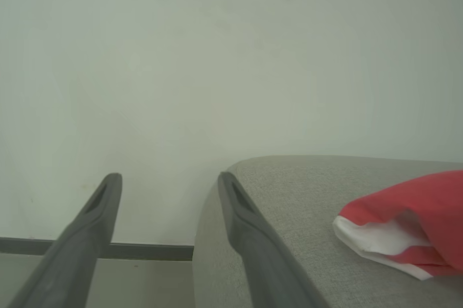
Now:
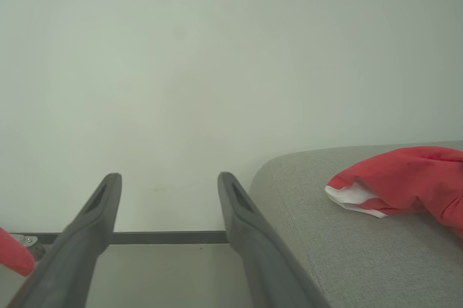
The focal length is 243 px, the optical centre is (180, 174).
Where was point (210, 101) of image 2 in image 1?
[164, 69]
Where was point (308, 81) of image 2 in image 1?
[298, 62]
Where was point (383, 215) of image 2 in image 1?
[426, 276]
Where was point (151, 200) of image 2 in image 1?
[74, 200]
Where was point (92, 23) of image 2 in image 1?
out of view
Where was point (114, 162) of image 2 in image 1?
[19, 141]
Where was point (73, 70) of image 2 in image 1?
out of view
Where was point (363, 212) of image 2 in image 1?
[393, 267]
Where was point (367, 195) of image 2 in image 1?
[408, 241]
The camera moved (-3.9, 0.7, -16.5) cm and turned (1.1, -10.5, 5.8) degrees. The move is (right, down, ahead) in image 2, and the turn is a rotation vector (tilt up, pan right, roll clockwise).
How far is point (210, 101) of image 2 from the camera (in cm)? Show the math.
In image 1: (164, 69)
Lens distortion: small
Without the rotation = (164, 69) rotated by (-1.1, 10.5, -5.8) degrees = (198, 74)
Parallax in y = 74 - 101 = -27 px
Pixels from centre = 74 - 174 = -100 px
Depth = (focal length * move down - pixels from centre * move ahead) / parallax = (243 * 0.7 - (-100) * (-16.5)) / (-27) = (170.1 - 1650) / (-27) = -1479.9 / (-27) = 54.8 cm
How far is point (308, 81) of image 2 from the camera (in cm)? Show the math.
In image 1: (298, 62)
Lens distortion: small
Without the rotation = (298, 62) rotated by (-1.1, 10.5, -5.8) degrees = (344, 41)
Parallax in y = 41 - 81 = -40 px
Pixels from centre = 41 - 174 = -133 px
Depth = (focal length * move down - pixels from centre * move ahead) / parallax = (243 * 0.7 - (-133) * (-16.5)) / (-40) = (170.1 - 2194.5) / (-40) = -2024.4 / (-40) = 50.6 cm
